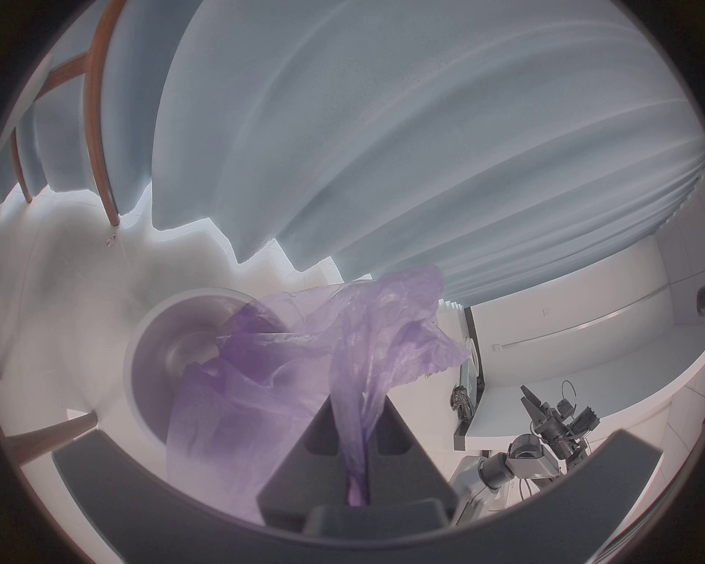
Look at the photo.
What's the range from the camera to the spot at pixel 360,262?
=> 0.613 m
Tell me the distance from the camera to the spot at pixel 196,209.
=> 0.337 m
What's the distance from my viewpoint to the spot at pixel 378,252?
=> 0.568 m
what depth is the spot at pixel 516,330 at
=> 1.624 m
Tell me if the spot at pixel 372,173 is nearer to the camera than 0.2 m.
=> nope
does the camera sit more than 0.22 m from the spot at pixel 476,217
=> yep
So how far away from us is the spot at pixel 481,207 in this picture?
=> 0.384 m
